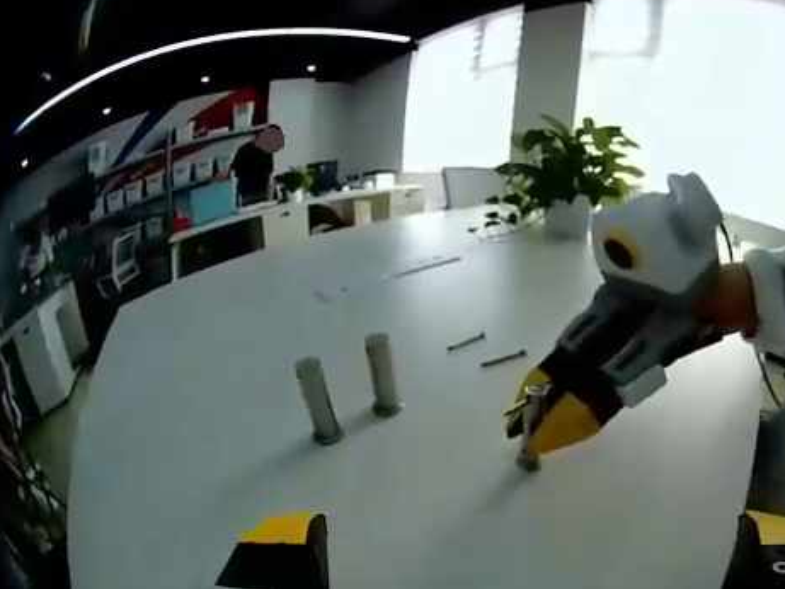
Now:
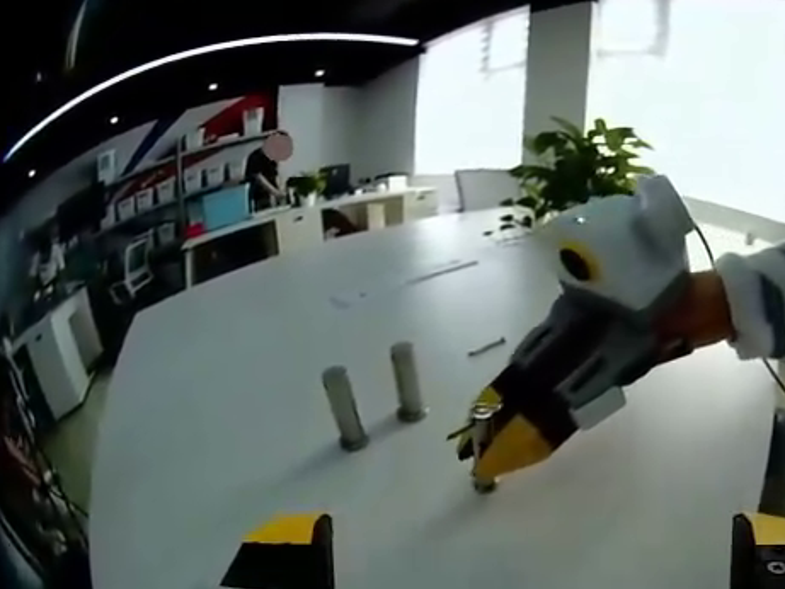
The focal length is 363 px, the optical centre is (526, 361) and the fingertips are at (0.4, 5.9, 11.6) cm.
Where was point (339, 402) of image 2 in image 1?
[313, 395]
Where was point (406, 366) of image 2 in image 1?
[381, 359]
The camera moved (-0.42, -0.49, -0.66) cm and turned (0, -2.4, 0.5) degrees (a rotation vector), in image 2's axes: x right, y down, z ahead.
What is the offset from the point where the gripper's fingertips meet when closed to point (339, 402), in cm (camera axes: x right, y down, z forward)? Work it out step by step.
Match in image 1: (313, 395)
Lens distortion: too large to triangulate
Estimated depth ≈ 23.3 cm
Right of the camera ≈ -13.3 cm
Down from the camera ≈ 2.9 cm
From the fingertips = (right, down, depth) − fingertips = (-13.3, 2.9, 23.3) − (0.4, 5.9, 11.6) = (-13.7, -3.0, 11.7) cm
Between the fingers? no
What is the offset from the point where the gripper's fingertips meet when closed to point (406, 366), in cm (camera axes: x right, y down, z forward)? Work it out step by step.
Match in image 1: (381, 359)
Lens distortion: small
Without the rotation = (381, 359) rotated by (0, 2.4, -0.5) degrees = (398, 360)
Parallax in x = 398 − 406 = -8 px, too small to triangulate
Estimated depth ≈ 26.4 cm
Right of the camera ≈ -9.1 cm
Down from the camera ≈ 0.4 cm
From the fingertips = (right, down, depth) − fingertips = (-9.1, 0.4, 26.4) − (0.4, 5.9, 11.6) = (-9.5, -5.5, 14.8) cm
Between the fingers? no
